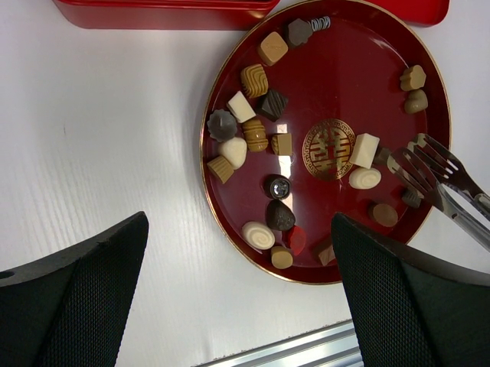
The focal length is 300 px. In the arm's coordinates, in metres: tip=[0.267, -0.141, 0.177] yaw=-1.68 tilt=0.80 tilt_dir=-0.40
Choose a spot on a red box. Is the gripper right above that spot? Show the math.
Red box: at (112, 14)
Spot straight below the gripper: (195, 185)
Offset right in the picture ≈ -0.067 m
Offset up in the picture ≈ 0.141 m
Picture right, in the arm's axes = (cos(yaw), sin(yaw)) = (cos(-1.68), sin(-1.68)) = (-0.109, -0.994)
Picture up, in the arm's axes = (-sin(yaw), cos(yaw)) = (0.994, -0.109)
Move = offset right × picture right + offset up × picture up = -0.067 × (-0.109, -0.994) + 0.141 × (0.994, -0.109) = (0.147, 0.051) m
Target = tip + move = (0.267, -0.141) + (0.147, 0.051) = (0.414, -0.090) m
Length of the move = √(0.147² + 0.051²) = 0.156 m
Lined up (within 0.02 m)? 0.156 ≥ 0.02, so no
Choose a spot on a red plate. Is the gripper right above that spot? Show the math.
Red plate: at (341, 76)
Spot straight below the gripper: (195, 185)
Offset right in the picture ≈ 0.160 m
Offset up in the picture ≈ 0.116 m
Picture right, in the arm's axes = (cos(yaw), sin(yaw)) = (cos(-1.68), sin(-1.68)) = (-0.109, -0.994)
Picture up, in the arm's axes = (-sin(yaw), cos(yaw)) = (0.994, -0.109)
Move = offset right × picture right + offset up × picture up = 0.160 × (-0.109, -0.994) + 0.116 × (0.994, -0.109) = (0.098, -0.172) m
Target = tip + move = (0.267, -0.141) + (0.098, -0.172) = (0.365, -0.313) m
Length of the move = √(0.098² + (-0.172)²) = 0.198 m
Lined up (within 0.02 m)? 0.198 ≥ 0.02, so no
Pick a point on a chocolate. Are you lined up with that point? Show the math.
Chocolate: at (271, 107)
Spot straight below the gripper: (195, 185)
Offset right in the picture ≈ 0.073 m
Offset up in the picture ≈ 0.077 m
Picture right, in the arm's axes = (cos(yaw), sin(yaw)) = (cos(-1.68), sin(-1.68)) = (-0.109, -0.994)
Picture up, in the arm's axes = (-sin(yaw), cos(yaw)) = (0.994, -0.109)
Move = offset right × picture right + offset up × picture up = 0.073 × (-0.109, -0.994) + 0.077 × (0.994, -0.109) = (0.069, -0.081) m
Target = tip + move = (0.267, -0.141) + (0.069, -0.081) = (0.336, -0.222) m
Length of the move = √(0.069² + (-0.081)²) = 0.106 m
Lined up (within 0.02 m)? 0.106 ≥ 0.02, so no
